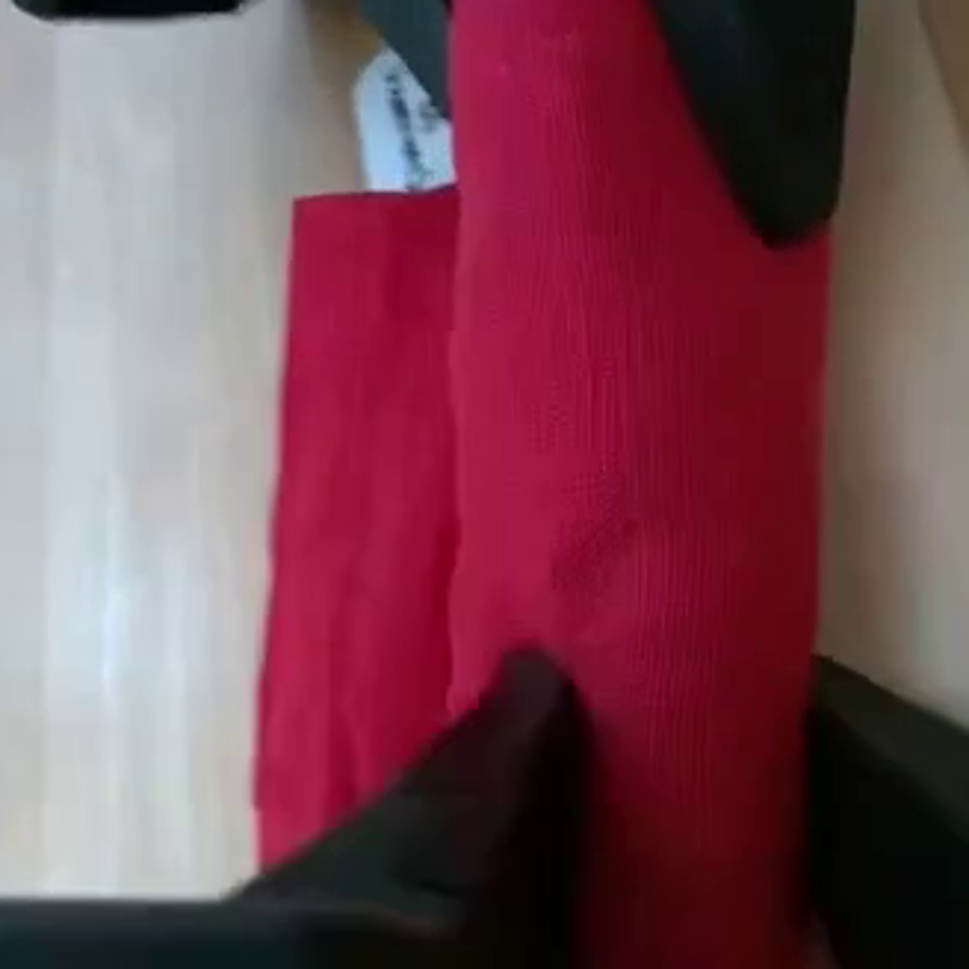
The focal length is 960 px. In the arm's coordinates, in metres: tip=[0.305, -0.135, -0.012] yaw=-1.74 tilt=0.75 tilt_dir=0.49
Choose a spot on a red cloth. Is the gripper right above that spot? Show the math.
Red cloth: pixel (627, 338)
Where the gripper would land: (670, 709)
Offset right in the image ≈ 0.006 m (as if seen from straight overhead; perspective puts the point's pixel left of the landing spot)
Offset up in the image ≈ 0.035 m
Image right, in the arm's axes = (cos(yaw), sin(yaw)) = (cos(-1.74), sin(-1.74)) = (-0.168, -0.986)
Image up, in the arm's axes = (-sin(yaw), cos(yaw)) = (0.986, -0.168)
Move = offset right × image right + offset up × image up = 0.006 × (-0.168, -0.986) + 0.035 × (0.986, -0.168) = (0.034, -0.012) m
Target = tip + move = (0.305, -0.135) + (0.034, -0.012) = (0.339, -0.147) m
Distance to move = √(0.034² + (-0.012)²) = 0.036 m
Lined up (within 0.02 m)? 0.036 ≥ 0.02, so no
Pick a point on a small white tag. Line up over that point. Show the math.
Small white tag: pixel (406, 131)
Where the gripper would land: (670, 709)
Offset right in the image ≈ -0.049 m
Offset up in the image ≈ 0.097 m
Image right, in the arm's axes = (cos(yaw), sin(yaw)) = (cos(-1.74), sin(-1.74)) = (-0.168, -0.986)
Image up, in the arm's axes = (-sin(yaw), cos(yaw)) = (0.986, -0.168)
Move = offset right × image right + offset up × image up = -0.049 × (-0.168, -0.986) + 0.097 × (0.986, -0.168) = (0.104, 0.032) m
Target = tip + move = (0.305, -0.135) + (0.104, 0.032) = (0.409, -0.103) m
Distance to move = √(0.104² + 0.032²) = 0.109 m
Lined up already (within 0.02 m)? 0.109 ≥ 0.02, so no
